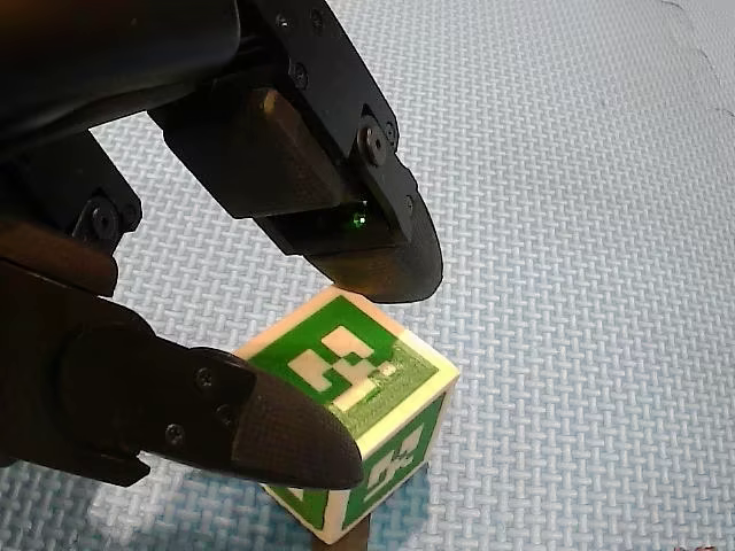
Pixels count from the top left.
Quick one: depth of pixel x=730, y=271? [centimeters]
22 cm
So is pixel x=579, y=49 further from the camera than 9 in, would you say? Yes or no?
yes
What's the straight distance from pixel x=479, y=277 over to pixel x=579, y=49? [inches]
6 in
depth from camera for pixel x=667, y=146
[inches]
10 in
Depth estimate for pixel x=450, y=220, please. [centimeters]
23 cm
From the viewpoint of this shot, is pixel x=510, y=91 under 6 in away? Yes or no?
no
